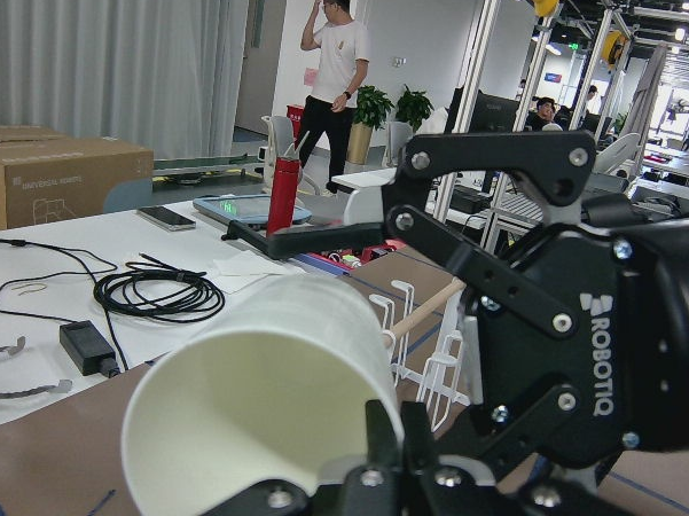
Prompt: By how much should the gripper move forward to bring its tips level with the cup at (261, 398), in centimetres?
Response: The cup at (261, 398) is 3.6 centimetres ahead.

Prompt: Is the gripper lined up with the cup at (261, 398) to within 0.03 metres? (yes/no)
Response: No

